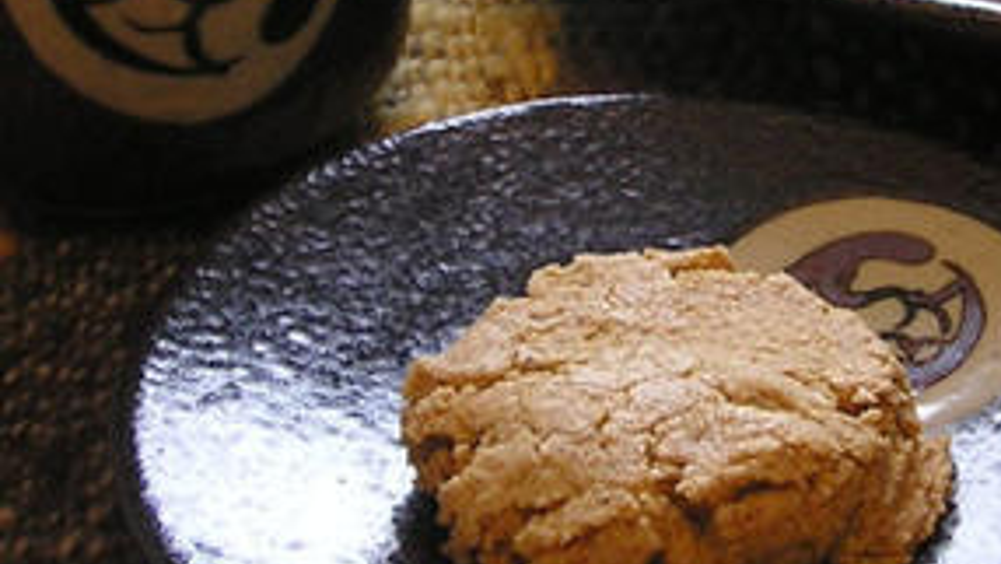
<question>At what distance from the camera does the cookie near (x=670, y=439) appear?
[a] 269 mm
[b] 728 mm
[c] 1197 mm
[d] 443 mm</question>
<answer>[d]</answer>
